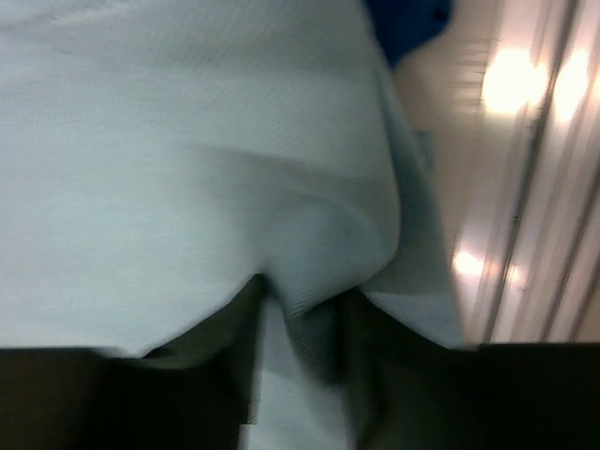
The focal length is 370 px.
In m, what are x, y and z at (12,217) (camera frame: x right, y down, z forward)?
(-0.123, -0.005, 0.153)

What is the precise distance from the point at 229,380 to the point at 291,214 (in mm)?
64

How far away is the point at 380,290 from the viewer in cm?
12.8

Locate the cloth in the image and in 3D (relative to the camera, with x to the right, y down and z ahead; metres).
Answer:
(187, 140), at (-0.040, -0.030, 0.124)

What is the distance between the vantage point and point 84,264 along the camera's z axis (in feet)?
0.512

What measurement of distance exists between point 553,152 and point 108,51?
150 millimetres

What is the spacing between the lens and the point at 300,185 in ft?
0.388

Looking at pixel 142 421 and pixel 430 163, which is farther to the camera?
pixel 430 163

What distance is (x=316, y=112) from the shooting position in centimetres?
10.7

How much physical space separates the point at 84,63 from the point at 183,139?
0.040 m

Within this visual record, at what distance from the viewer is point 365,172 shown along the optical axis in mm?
113

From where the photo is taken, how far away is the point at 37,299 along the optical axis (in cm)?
17.3

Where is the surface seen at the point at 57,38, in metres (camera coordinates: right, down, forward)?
(-0.081, -0.062, 0.119)

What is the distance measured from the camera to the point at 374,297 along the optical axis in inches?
5.05

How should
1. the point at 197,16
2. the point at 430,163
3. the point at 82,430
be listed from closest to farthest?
1. the point at 82,430
2. the point at 197,16
3. the point at 430,163

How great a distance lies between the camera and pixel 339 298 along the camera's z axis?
119mm

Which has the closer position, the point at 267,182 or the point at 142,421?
the point at 142,421

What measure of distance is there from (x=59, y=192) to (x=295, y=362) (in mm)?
113
